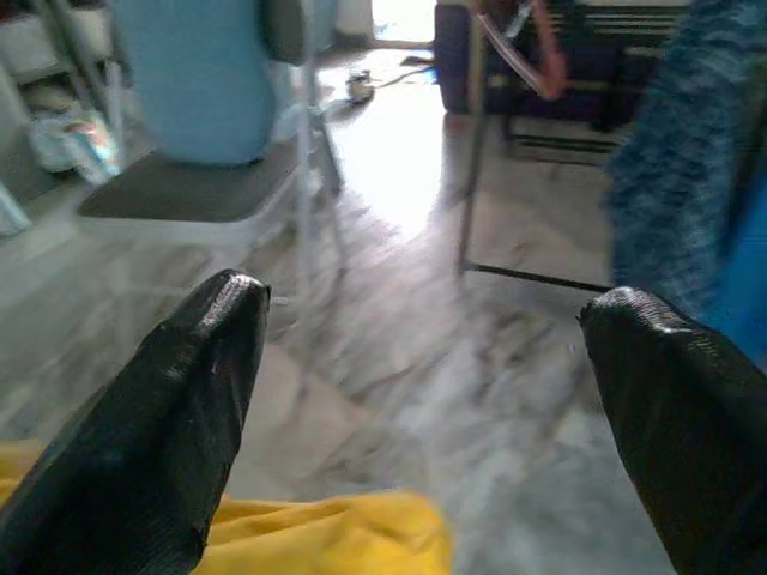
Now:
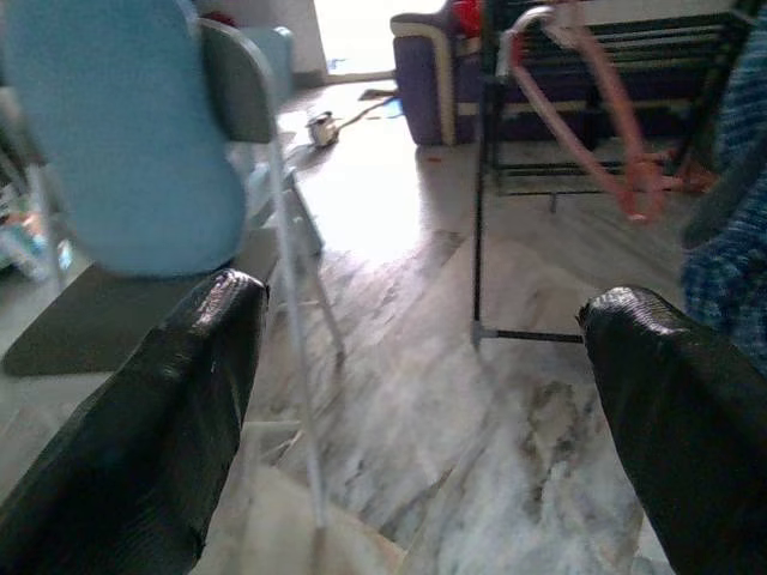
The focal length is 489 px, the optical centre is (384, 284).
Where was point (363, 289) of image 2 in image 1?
[372, 223]
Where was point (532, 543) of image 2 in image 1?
[472, 421]
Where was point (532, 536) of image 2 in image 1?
[473, 416]
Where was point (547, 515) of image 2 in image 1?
[489, 404]
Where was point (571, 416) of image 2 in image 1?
[527, 337]
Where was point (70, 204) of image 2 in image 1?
[139, 96]
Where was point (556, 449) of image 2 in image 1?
[508, 360]
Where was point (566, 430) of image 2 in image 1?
[520, 347]
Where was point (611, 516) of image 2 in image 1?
[540, 411]
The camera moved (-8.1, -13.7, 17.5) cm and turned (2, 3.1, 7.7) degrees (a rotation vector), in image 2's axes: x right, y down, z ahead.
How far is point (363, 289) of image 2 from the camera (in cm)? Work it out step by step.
Same point in image 1: (372, 223)
Lens distortion: small
With the camera's turn undone = (372, 223) rotated by (-2, -3.1, -7.7) degrees = (339, 244)
Disparity in y = 244 - 289 = -45 px
Pixels from centre = 244 - 284 = -40 px
Depth = (focal length * move down - pixels from centre * move ahead) / disparity = (489 * (-13.7) - (-40) * 17.5) / (-45) = (-6699.3 - (-700)) / (-45) = -5999.3 / (-45) = 133.3 cm
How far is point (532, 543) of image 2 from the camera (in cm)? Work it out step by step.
Same point in image 1: (472, 421)
Lens distortion: small
With the camera's turn undone = (472, 421) rotated by (-2, -3.1, -7.7) degrees = (464, 427)
Disparity in y = 427 - 543 = -116 px
Pixels from centre = 427 - 284 = 143 px
Depth = (focal length * move down - pixels from centre * move ahead) / disparity = (489 * (-13.7) - 143 * 17.5) / (-116) = (-6699.3 - 2502.5) / (-116) = -9201.8 / (-116) = 79.3 cm
